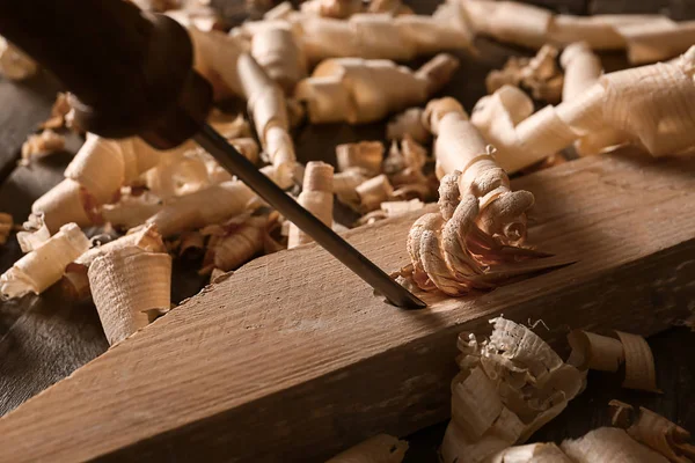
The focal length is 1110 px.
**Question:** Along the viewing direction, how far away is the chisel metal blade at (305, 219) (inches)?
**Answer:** 15

